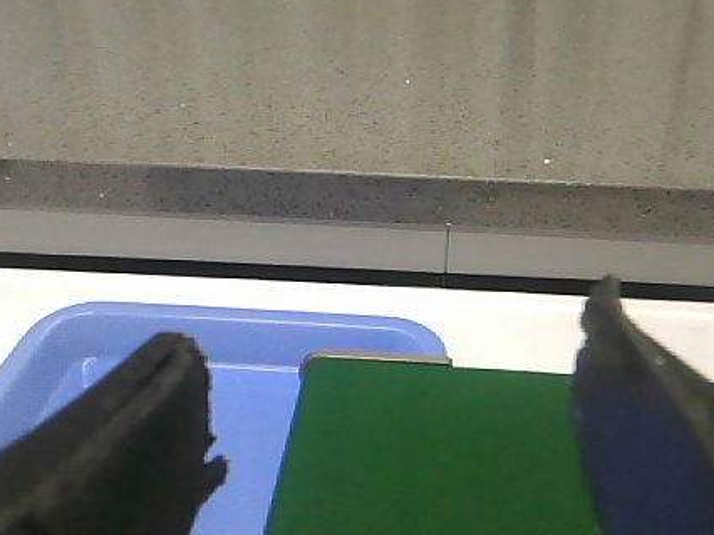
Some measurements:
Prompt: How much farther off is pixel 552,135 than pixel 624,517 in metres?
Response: Around 0.531 m

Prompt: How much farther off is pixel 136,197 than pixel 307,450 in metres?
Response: Around 0.213 m

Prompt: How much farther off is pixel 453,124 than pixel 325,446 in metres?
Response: Around 0.259 m

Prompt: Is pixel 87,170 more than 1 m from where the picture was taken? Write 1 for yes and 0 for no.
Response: 0

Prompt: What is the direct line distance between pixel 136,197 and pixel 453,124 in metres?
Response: Around 0.249 m

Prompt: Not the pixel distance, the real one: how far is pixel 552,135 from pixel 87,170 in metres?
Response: Around 0.349 m

